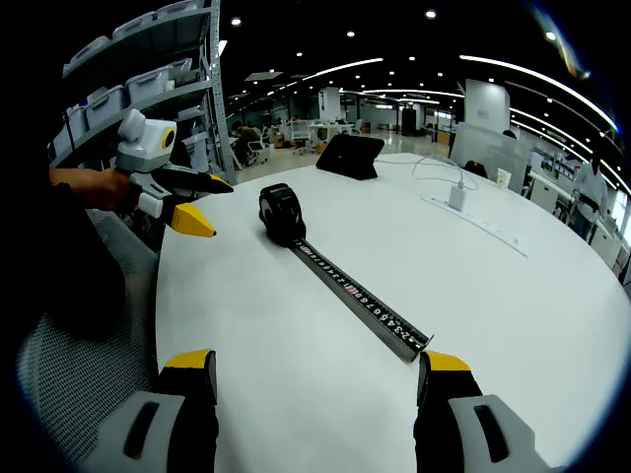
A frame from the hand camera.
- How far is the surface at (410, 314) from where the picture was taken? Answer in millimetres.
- 205 millimetres
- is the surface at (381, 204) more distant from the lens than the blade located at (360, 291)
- yes
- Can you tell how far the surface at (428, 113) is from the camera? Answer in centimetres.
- 440.7 centimetres
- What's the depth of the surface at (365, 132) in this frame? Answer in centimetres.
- 468.2 centimetres
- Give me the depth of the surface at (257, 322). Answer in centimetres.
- 21.0 centimetres
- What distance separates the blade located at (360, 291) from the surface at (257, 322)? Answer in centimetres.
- 11.8 centimetres
